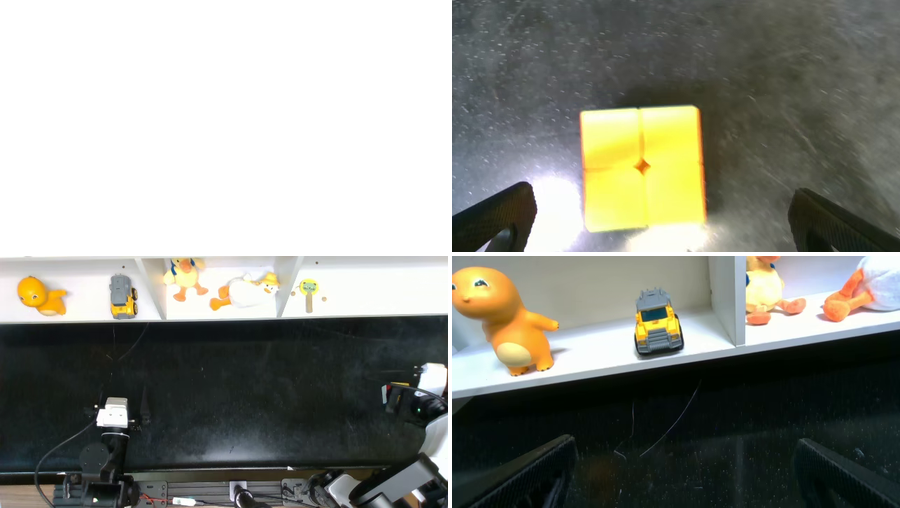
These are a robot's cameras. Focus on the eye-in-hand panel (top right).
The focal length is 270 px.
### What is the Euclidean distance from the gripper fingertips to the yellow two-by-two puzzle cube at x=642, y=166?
18 millimetres

